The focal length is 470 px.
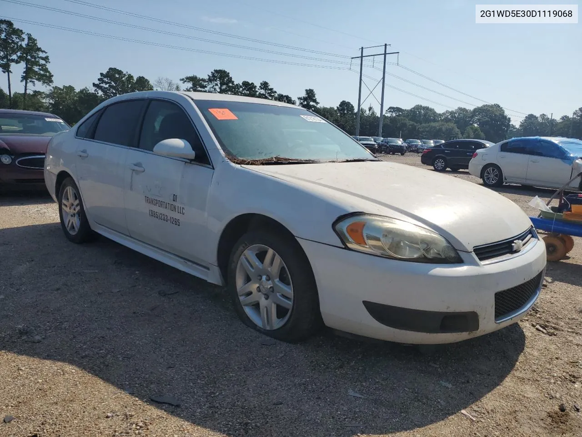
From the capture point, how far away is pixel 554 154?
11.6m

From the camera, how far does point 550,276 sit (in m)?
4.61

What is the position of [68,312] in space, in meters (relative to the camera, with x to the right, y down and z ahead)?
(-1.56, 0.66, 3.27)

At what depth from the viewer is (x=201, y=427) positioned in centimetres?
208

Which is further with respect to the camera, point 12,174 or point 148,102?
point 12,174

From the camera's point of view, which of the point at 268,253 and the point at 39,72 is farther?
the point at 39,72

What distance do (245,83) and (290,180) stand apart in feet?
205

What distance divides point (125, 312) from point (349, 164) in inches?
77.6

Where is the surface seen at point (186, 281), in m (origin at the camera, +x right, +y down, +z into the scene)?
(-0.90, 0.54, 4.00)

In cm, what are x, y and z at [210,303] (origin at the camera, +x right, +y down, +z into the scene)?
(-61, 64, 353)

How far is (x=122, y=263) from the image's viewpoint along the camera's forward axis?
440 cm

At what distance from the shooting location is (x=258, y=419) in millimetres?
2145

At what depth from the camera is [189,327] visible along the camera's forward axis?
10.2ft

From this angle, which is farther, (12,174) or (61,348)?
(12,174)

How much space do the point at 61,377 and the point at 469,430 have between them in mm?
2040

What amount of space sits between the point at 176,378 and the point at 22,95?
262 feet

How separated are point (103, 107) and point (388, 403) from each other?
3.92 metres

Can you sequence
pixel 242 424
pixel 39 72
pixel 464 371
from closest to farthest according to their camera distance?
1. pixel 242 424
2. pixel 464 371
3. pixel 39 72

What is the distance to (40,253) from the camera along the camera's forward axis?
4.62m

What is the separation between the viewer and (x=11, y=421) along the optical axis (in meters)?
2.07

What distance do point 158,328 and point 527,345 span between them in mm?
2396

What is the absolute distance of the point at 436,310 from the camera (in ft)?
7.77

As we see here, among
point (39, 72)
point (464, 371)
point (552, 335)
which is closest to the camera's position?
point (464, 371)
